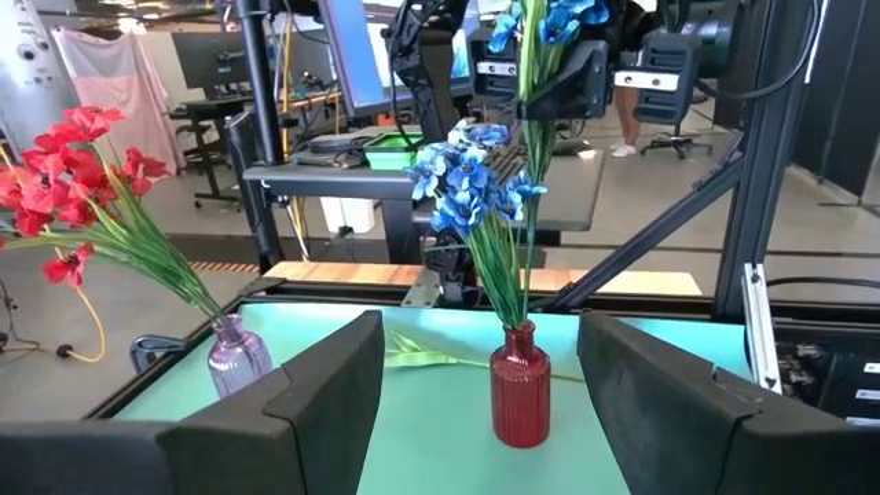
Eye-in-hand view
fingertips to the red vase at 520,362 along approach axis:
26.1 centimetres
the red vase at 520,362 left/right from fingers:
right 6.1 centimetres
lateral correction for the red bloom at 59,268:
left
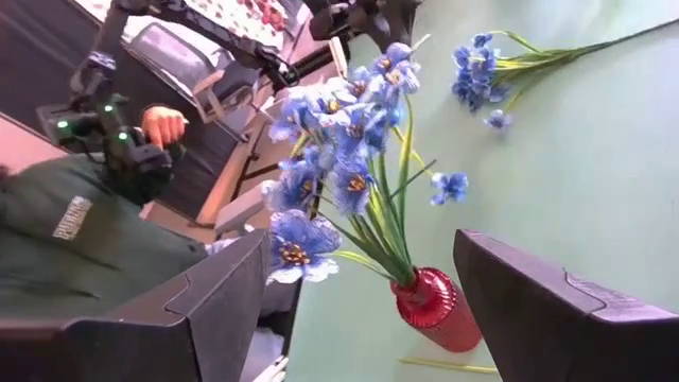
fingertips to the red vase at 432,306 along approach axis:
14.9 centimetres
the red vase at 432,306 left/right from fingers:
right 7.2 centimetres
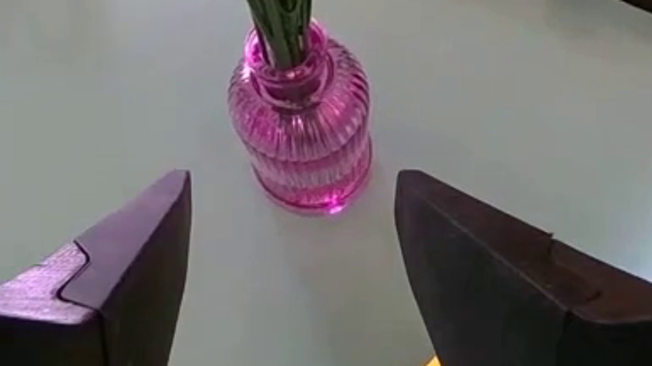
fingertips to the pink vase at 300,107 along approach axis:
9.9 centimetres
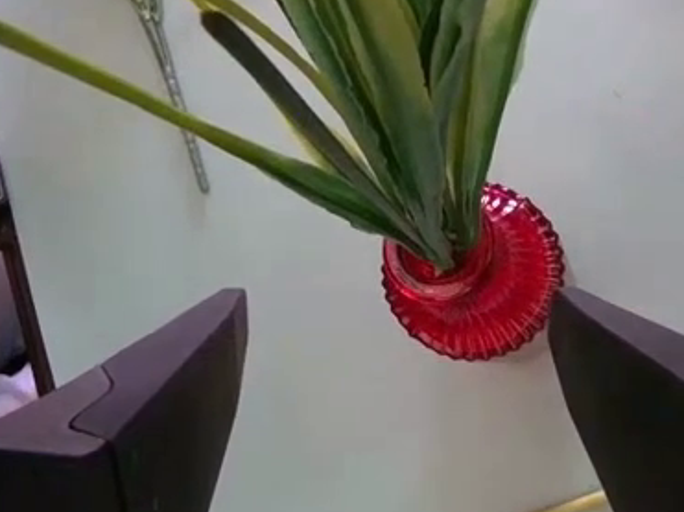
fingertips to the red vase at 472,308 along approach axis:
5.4 centimetres
